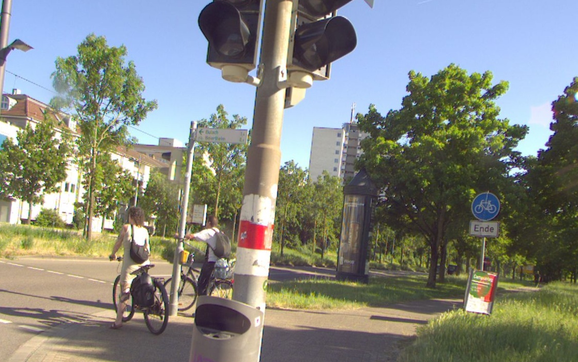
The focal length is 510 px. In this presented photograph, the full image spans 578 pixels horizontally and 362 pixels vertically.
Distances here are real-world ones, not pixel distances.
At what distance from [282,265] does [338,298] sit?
22242 mm

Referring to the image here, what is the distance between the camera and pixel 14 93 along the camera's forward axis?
233ft

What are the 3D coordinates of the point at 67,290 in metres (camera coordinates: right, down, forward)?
(-4.76, 2.27, 10.73)

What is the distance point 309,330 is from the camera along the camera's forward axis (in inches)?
349

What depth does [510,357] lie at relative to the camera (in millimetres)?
6838

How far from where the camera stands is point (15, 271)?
1291 centimetres

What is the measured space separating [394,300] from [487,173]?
12275 millimetres

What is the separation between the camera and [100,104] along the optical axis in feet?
67.1

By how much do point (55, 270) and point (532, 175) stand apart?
24625mm

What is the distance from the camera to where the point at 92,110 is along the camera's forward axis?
20758 millimetres

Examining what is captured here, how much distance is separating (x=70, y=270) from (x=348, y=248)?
12256 millimetres

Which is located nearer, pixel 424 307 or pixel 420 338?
pixel 420 338

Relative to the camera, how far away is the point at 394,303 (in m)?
15.3

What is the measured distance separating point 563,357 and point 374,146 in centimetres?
1774

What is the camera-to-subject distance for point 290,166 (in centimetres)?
3921

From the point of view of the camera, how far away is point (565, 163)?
25.1 m

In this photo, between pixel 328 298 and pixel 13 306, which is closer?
pixel 13 306

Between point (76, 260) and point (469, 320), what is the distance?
46.6 feet

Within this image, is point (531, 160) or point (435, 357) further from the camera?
point (531, 160)

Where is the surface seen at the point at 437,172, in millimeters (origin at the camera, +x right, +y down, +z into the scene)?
(6941, -320, 24112)

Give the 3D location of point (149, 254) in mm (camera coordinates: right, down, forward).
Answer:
(-2045, 1030, 7384)

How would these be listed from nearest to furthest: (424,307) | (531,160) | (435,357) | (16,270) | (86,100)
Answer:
(435,357), (16,270), (424,307), (86,100), (531,160)

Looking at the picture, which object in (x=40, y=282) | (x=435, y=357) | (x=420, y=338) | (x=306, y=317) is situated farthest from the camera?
(x=40, y=282)
